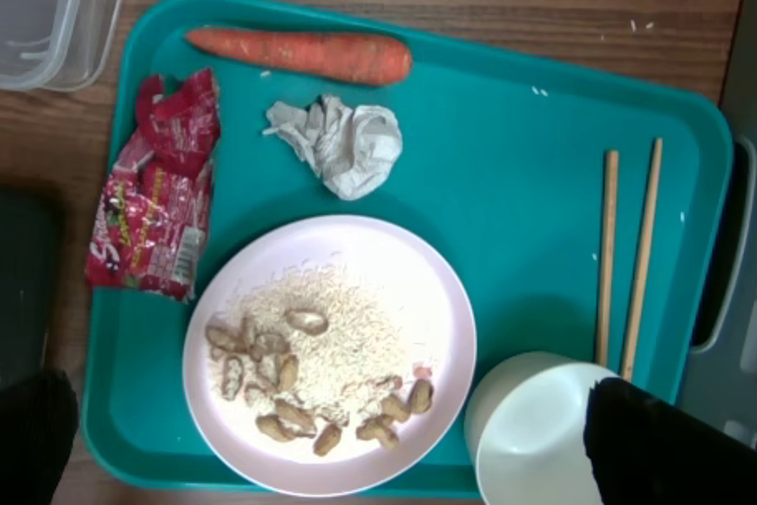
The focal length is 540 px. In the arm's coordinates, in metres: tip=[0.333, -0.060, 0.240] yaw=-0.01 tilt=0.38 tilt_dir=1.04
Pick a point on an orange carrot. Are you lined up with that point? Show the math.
Orange carrot: at (361, 58)
Where the gripper would land: (252, 213)
Error right in the picture ~ 0.060 m
Error up in the picture ~ 0.092 m
Picture right, in the arm's axes = (cos(yaw), sin(yaw)) = (cos(-0.01), sin(-0.01)) = (1.000, -0.010)
Picture up, in the arm's axes = (-sin(yaw), cos(yaw)) = (0.010, 1.000)
Move = error right * picture right + error up * picture up = 0.060 * (1.000, -0.010) + 0.092 * (0.010, 1.000) = (0.061, 0.091) m
Goal = tip + move = (0.333, -0.060) + (0.061, 0.091) = (0.394, 0.031) m
Distance to move = sqrt(0.061**2 + 0.091**2) = 0.110 m
Lined up (within 0.02 m)? 0.110 >= 0.02, so no
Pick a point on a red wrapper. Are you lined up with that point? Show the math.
Red wrapper: at (153, 214)
Where the gripper would land: (252, 213)
Error right in the picture ~ -0.057 m
Error up in the picture ~ 0.003 m
Picture right, in the arm's axes = (cos(yaw), sin(yaw)) = (cos(-0.01), sin(-0.01)) = (1.000, -0.010)
Picture up, in the arm's axes = (-sin(yaw), cos(yaw)) = (0.010, 1.000)
Move = error right * picture right + error up * picture up = -0.057 * (1.000, -0.010) + 0.003 * (0.010, 1.000) = (-0.057, 0.004) m
Goal = tip + move = (0.333, -0.060) + (-0.057, 0.004) = (0.276, -0.056) m
Distance to move = sqrt((-0.057)**2 + 0.004**2) = 0.057 m
Lined up (within 0.02 m)? 0.057 >= 0.02, so no
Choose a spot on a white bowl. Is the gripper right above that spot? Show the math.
White bowl: at (524, 419)
Where the gripper would land: (252, 213)
Error right in the picture ~ 0.193 m
Error up in the picture ~ -0.153 m
Picture right, in the arm's axes = (cos(yaw), sin(yaw)) = (cos(-0.01), sin(-0.01)) = (1.000, -0.010)
Picture up, in the arm's axes = (-sin(yaw), cos(yaw)) = (0.010, 1.000)
Move = error right * picture right + error up * picture up = 0.193 * (1.000, -0.010) + (-0.153) * (0.010, 1.000) = (0.191, -0.155) m
Goal = tip + move = (0.333, -0.060) + (0.191, -0.155) = (0.524, -0.215) m
Distance to move = sqrt(0.191**2 + (-0.155)**2) = 0.246 m
Lined up (within 0.02 m)? 0.246 >= 0.02, so no
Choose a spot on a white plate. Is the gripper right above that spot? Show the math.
White plate: at (361, 242)
Where the gripper would land: (252, 213)
Error right in the picture ~ 0.067 m
Error up in the picture ~ -0.018 m
Picture right, in the arm's axes = (cos(yaw), sin(yaw)) = (cos(-0.01), sin(-0.01)) = (1.000, -0.010)
Picture up, in the arm's axes = (-sin(yaw), cos(yaw)) = (0.010, 1.000)
Move = error right * picture right + error up * picture up = 0.067 * (1.000, -0.010) + (-0.018) * (0.010, 1.000) = (0.067, -0.019) m
Goal = tip + move = (0.333, -0.060) + (0.067, -0.019) = (0.400, -0.079) m
Distance to move = sqrt(0.067**2 + (-0.019)**2) = 0.070 m
Lined up (within 0.02 m)? 0.070 >= 0.02, so no
